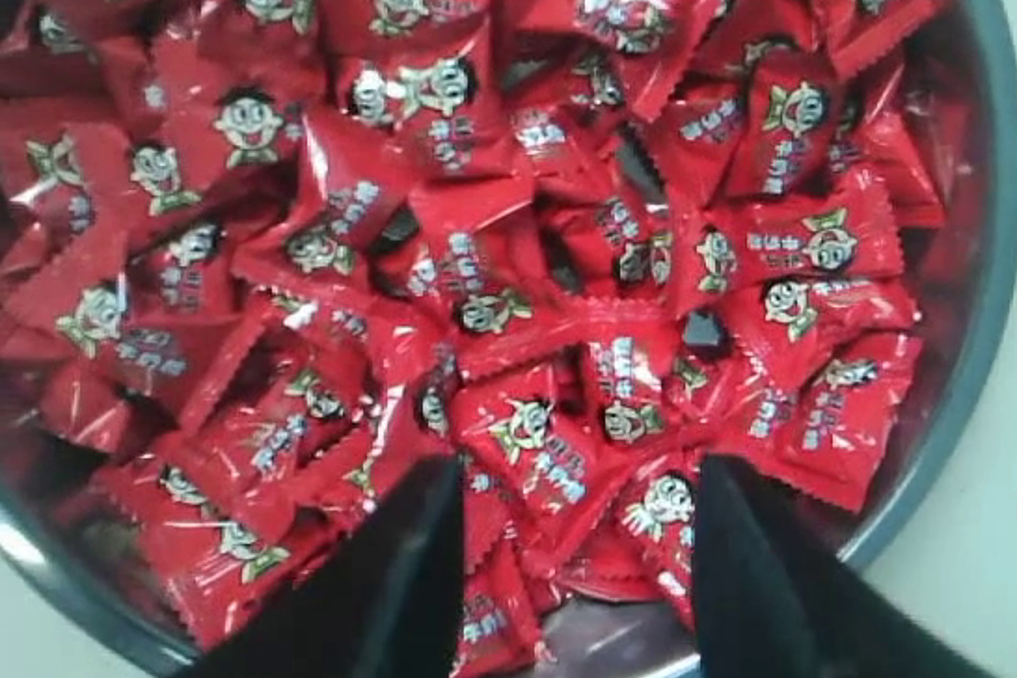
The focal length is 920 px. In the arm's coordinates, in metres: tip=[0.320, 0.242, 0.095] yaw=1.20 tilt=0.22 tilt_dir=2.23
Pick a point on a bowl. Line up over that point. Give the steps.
Bowl: pixel (624, 658)
Spot straight below the gripper: (535, 356)
Error right in the image ≈ 0.022 m
Error up in the image ≈ -0.072 m
Image right, in the arm's axes = (cos(yaw), sin(yaw)) = (cos(1.20), sin(1.20)) = (0.362, 0.932)
Image up, in the arm's axes = (-sin(yaw), cos(yaw)) = (-0.932, 0.362)
Move = error right × image right + error up × image up = 0.022 × (0.362, 0.932) + (-0.072) × (-0.932, 0.362) = (0.075, -0.006) m
Goal = tip + move = (0.320, 0.242) + (0.075, -0.006) = (0.395, 0.236) m
Length of the move = √(0.075² + (-0.006)²) = 0.075 m
Lined up to begin with (within 0.02 m)? 0.075 ≥ 0.02, so no
